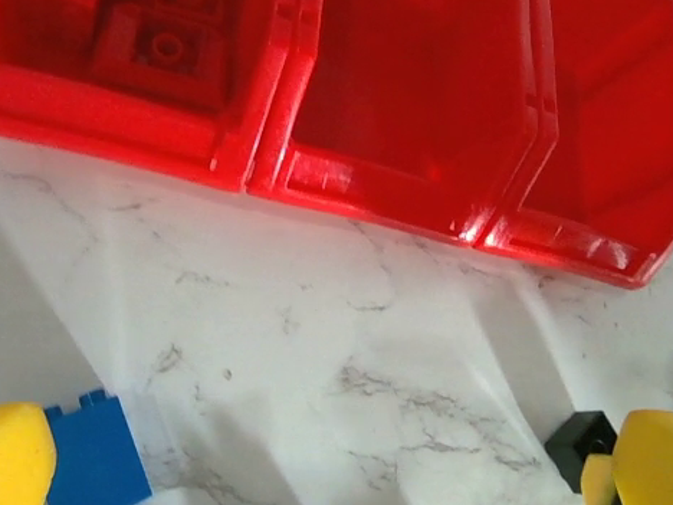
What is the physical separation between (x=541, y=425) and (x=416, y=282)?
0.106 m

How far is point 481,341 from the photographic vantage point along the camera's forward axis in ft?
1.021

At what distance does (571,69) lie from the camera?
1.251 ft

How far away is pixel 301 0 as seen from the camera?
8.81 inches

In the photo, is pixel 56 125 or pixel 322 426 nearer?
pixel 56 125

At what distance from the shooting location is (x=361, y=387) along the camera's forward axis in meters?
0.275

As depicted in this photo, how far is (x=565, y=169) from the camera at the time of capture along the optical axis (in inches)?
14.64

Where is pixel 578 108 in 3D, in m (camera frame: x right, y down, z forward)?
(0.165, -0.098, 0.384)

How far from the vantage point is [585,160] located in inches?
14.72

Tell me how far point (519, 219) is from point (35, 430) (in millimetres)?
245

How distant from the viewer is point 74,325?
0.231 m

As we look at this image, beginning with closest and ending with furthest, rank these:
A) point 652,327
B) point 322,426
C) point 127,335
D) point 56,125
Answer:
point 56,125, point 127,335, point 322,426, point 652,327

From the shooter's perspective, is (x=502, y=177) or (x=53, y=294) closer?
(x=53, y=294)

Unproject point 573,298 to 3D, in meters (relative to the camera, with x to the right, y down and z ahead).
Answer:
(0.146, 0.028, 0.348)

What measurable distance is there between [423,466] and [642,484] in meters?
0.200

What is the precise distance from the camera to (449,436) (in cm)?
28.6

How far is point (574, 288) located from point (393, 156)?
143mm

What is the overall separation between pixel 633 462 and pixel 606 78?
344 mm

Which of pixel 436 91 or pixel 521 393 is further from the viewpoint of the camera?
pixel 436 91

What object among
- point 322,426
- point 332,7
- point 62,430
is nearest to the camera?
point 62,430

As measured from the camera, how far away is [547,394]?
319 millimetres

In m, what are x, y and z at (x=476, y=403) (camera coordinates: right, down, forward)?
(0.074, 0.080, 0.298)

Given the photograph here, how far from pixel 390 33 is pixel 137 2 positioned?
5.99 inches
